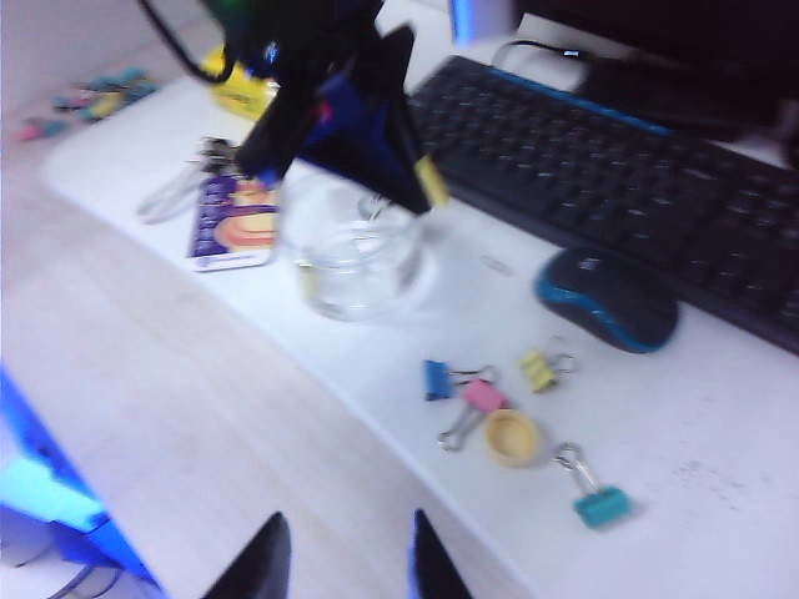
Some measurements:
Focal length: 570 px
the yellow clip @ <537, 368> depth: 0.367 metres.
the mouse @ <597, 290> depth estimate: 0.371 metres.
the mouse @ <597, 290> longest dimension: 0.090 metres.
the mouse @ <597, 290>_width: 0.054 metres.
